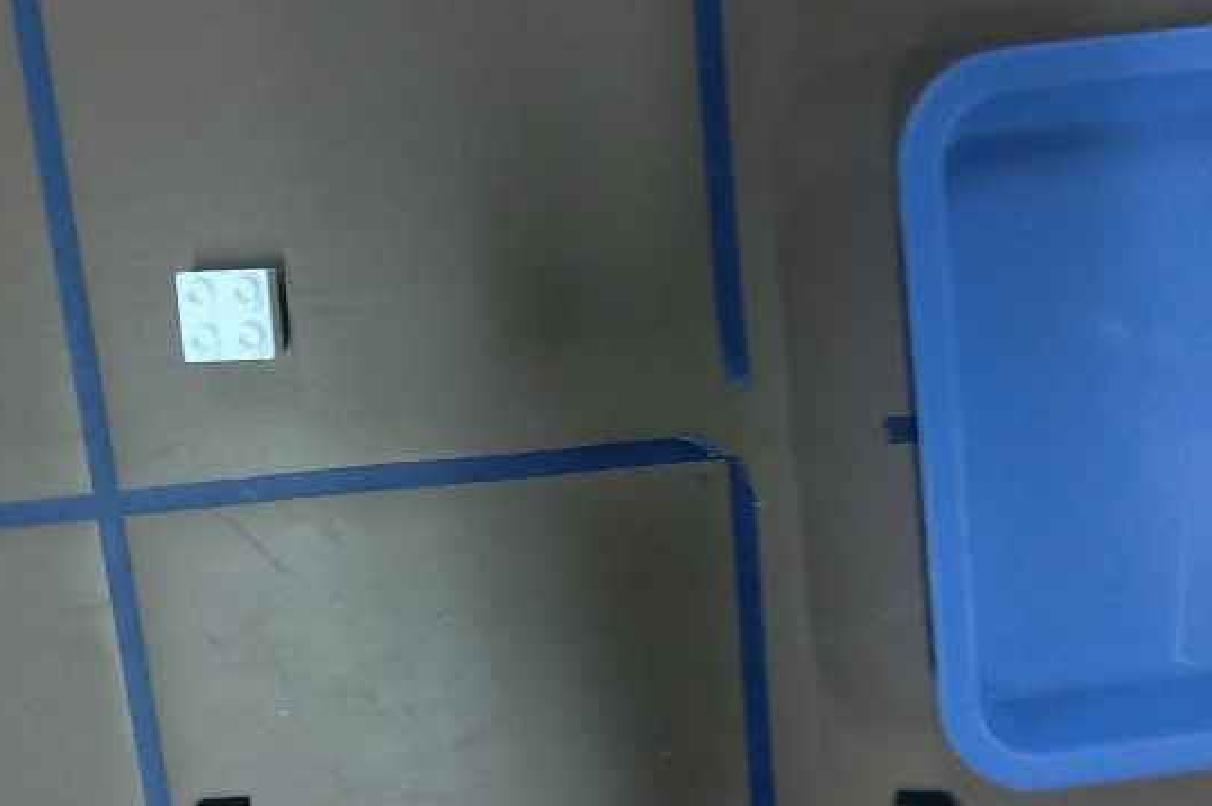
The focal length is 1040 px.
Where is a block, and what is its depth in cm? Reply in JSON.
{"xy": [228, 309], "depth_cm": 36.1}
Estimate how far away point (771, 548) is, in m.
0.385
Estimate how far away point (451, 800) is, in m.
0.402
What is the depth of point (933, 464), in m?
0.359
